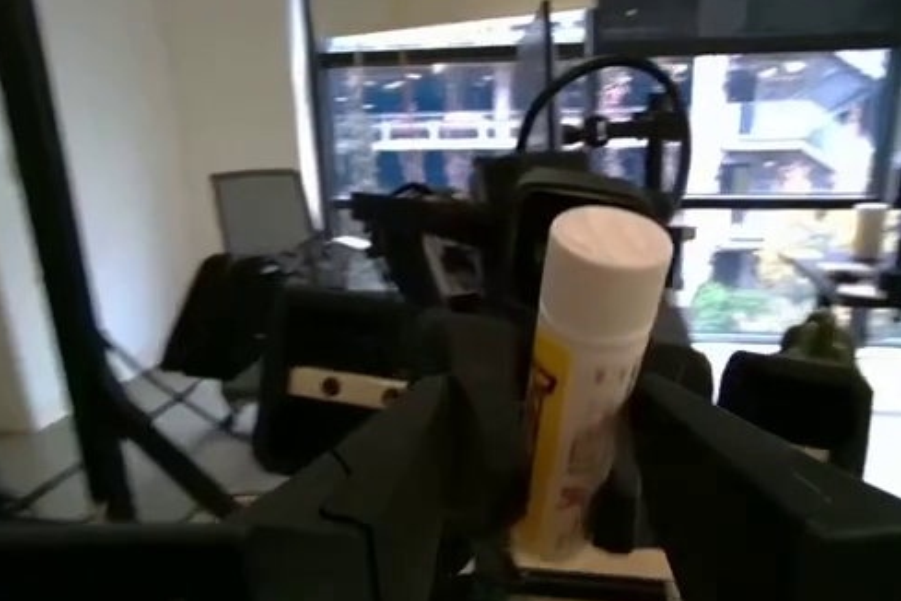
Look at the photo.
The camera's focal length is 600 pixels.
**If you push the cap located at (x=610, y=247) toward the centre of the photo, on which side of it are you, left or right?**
Right

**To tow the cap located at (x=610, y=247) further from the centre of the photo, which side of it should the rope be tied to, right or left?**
Right

